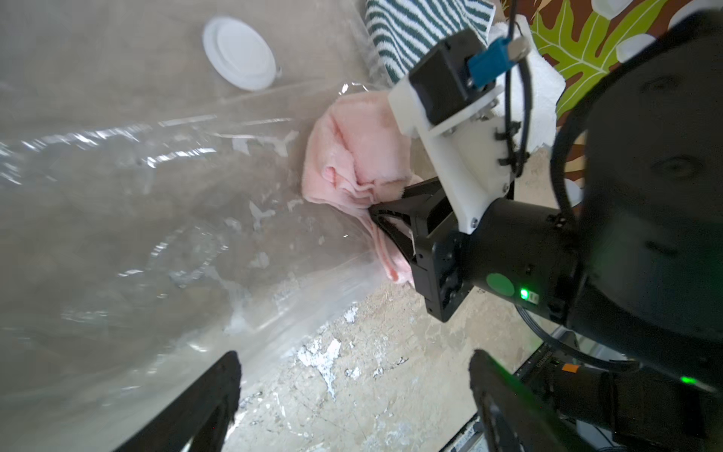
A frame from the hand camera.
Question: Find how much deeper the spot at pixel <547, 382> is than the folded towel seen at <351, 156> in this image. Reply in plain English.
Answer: My estimate is 14.3 centimeters.

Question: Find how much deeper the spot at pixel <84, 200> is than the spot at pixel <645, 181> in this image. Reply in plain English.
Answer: My estimate is 9.3 centimeters.

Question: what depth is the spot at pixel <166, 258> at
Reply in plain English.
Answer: About 17.2 centimeters from the camera.

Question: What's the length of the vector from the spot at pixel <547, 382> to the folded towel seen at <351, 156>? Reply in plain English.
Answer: It's about 39.9 centimeters.

